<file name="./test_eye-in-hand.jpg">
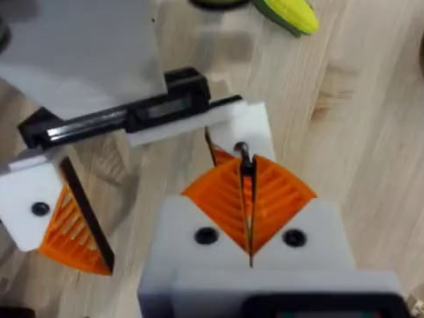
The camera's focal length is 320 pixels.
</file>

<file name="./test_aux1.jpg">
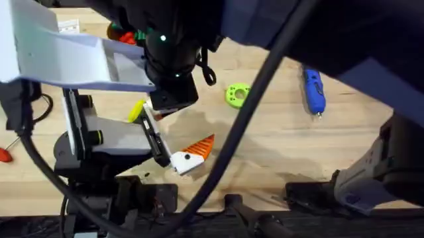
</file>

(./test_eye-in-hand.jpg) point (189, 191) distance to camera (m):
0.180
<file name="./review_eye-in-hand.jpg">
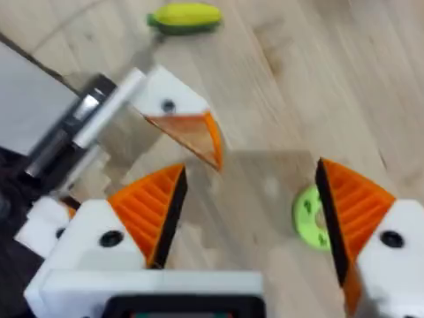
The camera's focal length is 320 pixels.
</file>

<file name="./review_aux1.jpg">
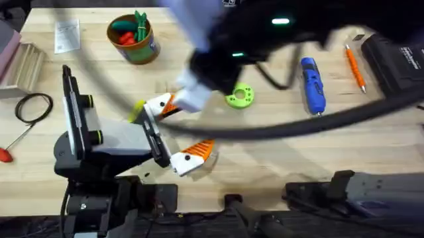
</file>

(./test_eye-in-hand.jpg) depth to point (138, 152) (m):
0.392
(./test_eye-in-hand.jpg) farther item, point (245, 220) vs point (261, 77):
point (261, 77)
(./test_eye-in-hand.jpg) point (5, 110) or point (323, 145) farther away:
point (323, 145)
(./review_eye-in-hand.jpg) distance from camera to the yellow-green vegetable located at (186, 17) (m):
0.402
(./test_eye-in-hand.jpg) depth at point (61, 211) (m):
0.215
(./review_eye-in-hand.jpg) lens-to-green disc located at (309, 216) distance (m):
0.421
